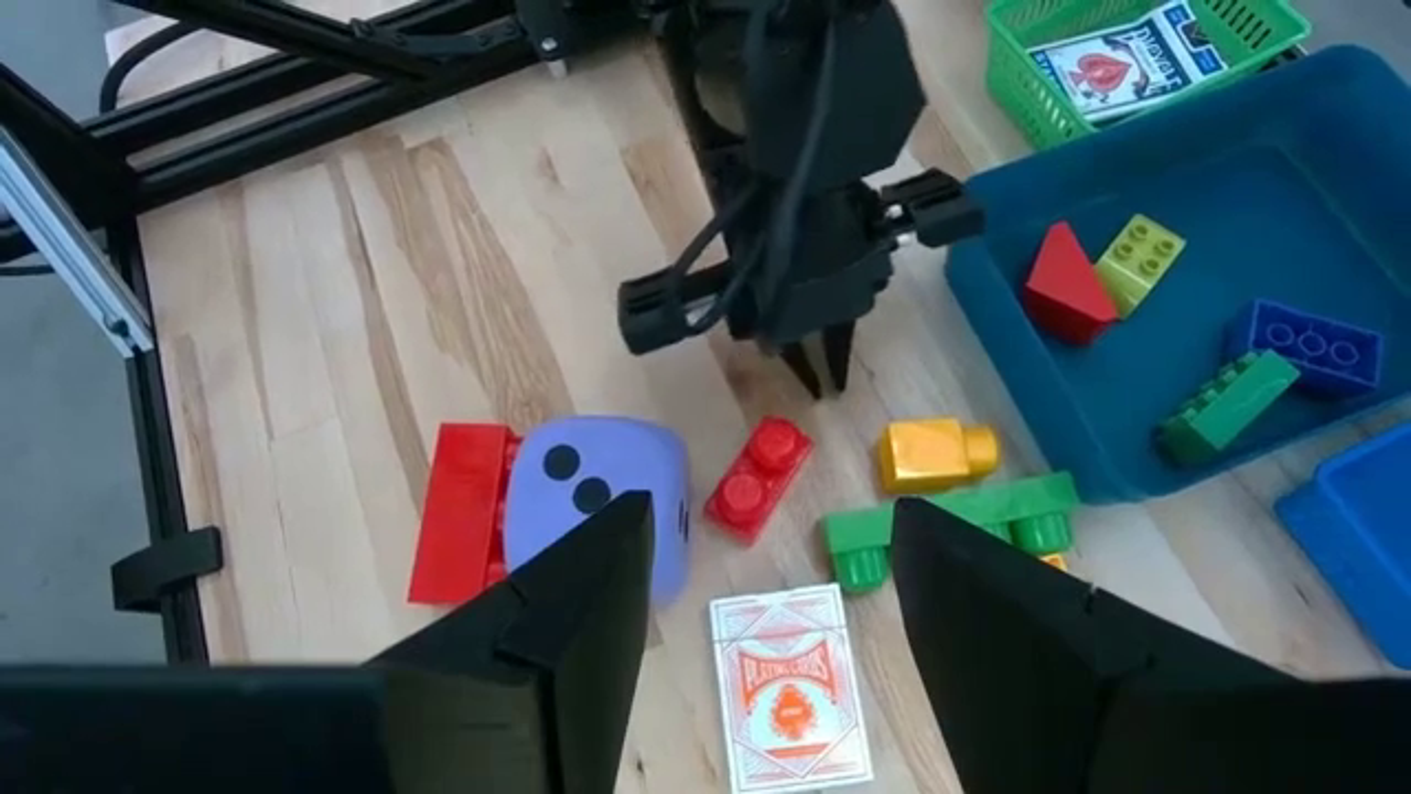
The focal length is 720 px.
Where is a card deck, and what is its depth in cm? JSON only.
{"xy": [785, 684], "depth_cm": 34.5}
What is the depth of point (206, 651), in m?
0.384
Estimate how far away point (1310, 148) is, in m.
0.435
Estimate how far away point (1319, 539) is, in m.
0.347
